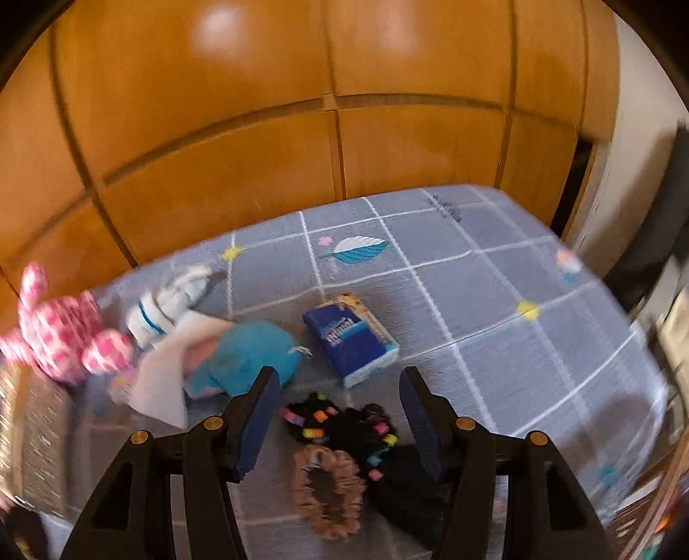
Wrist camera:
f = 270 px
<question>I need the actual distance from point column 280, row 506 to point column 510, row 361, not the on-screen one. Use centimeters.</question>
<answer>23.1 cm</answer>
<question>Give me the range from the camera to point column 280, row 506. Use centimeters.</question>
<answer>14.8 cm</answer>
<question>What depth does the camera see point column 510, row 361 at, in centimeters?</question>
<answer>20.5 cm</answer>
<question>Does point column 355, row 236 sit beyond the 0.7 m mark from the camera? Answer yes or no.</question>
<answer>no</answer>
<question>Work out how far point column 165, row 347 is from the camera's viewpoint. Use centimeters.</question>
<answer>21.1 cm</answer>
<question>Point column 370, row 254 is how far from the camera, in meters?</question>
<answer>0.313 m</answer>
